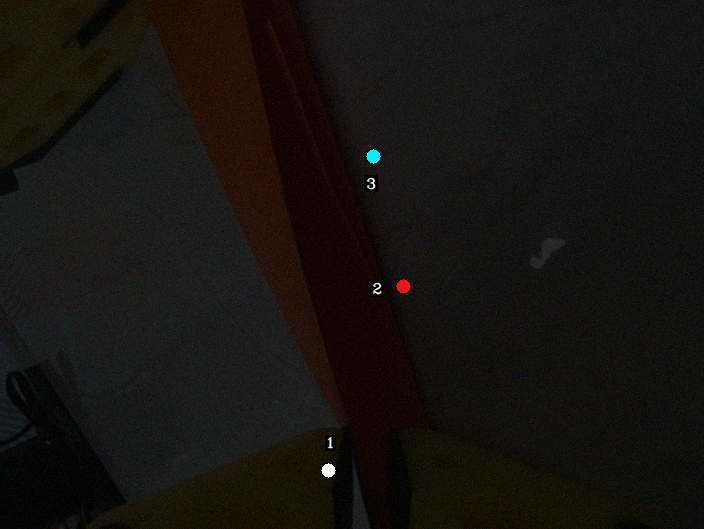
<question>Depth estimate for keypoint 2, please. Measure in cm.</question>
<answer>around 8.5 centimeters</answer>
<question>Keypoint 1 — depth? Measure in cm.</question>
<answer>around 7.7 centimeters</answer>
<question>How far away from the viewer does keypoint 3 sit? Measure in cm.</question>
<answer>around 8.0 centimeters</answer>
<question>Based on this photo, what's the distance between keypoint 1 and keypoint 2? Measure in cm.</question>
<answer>around 2.6 centimeters</answer>
